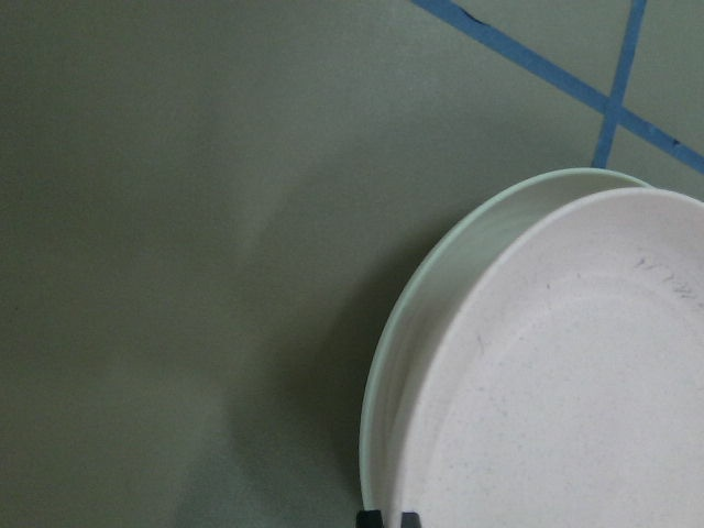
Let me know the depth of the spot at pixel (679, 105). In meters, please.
0.281 meters from the camera.
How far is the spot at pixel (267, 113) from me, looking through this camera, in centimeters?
I'd estimate 19.5 centimeters.
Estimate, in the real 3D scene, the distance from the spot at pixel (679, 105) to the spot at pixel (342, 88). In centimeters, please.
That's roughly 20.0 centimeters.
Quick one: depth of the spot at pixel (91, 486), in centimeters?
Looks like 17.8 centimeters.
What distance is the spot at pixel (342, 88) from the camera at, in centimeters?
20.5 centimeters, roughly.
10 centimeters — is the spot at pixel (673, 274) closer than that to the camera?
No
